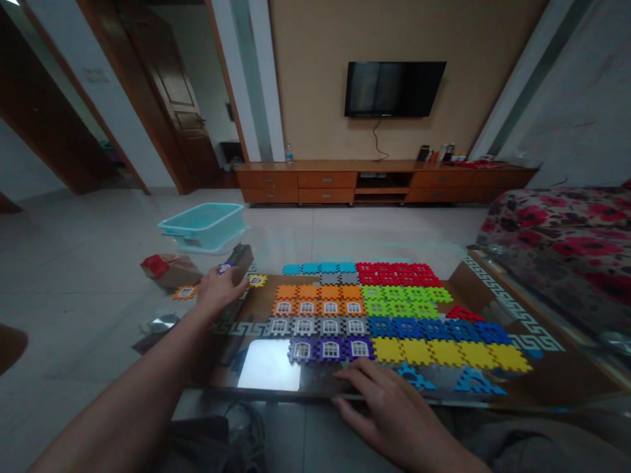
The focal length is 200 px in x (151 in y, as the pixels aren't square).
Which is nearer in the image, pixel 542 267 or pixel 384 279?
pixel 384 279

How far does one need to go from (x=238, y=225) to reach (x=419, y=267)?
0.652 m

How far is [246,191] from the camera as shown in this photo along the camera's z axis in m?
1.872

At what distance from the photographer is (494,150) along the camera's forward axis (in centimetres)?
181.9

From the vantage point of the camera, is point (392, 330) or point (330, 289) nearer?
point (392, 330)

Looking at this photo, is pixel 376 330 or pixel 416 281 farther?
pixel 416 281

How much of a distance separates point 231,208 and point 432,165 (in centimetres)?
227.3

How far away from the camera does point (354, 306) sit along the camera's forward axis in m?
0.474

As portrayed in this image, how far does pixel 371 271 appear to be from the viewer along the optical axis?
0.582 m

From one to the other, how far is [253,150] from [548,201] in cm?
209.5

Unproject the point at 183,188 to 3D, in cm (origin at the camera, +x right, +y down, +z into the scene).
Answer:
(-171.1, -82.5, 266.8)

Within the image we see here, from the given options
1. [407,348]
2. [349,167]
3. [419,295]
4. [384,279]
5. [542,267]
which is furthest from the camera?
[349,167]

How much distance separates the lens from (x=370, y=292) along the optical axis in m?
0.509

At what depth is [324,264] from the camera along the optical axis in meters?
0.610

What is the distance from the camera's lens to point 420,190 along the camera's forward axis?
5.682ft

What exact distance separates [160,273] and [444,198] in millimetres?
2120

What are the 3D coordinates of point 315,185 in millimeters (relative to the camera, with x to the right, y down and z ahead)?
(0, -611, 1825)

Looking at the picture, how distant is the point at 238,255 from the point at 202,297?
401 mm

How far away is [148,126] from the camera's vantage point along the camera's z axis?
186.8cm

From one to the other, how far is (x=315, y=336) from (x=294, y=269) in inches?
9.58

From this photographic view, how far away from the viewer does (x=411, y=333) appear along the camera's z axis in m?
0.411

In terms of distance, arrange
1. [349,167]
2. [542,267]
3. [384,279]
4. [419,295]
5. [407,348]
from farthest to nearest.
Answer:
[349,167], [542,267], [384,279], [419,295], [407,348]

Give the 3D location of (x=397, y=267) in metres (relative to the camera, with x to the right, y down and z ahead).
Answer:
(0.248, 0.122, 0.607)
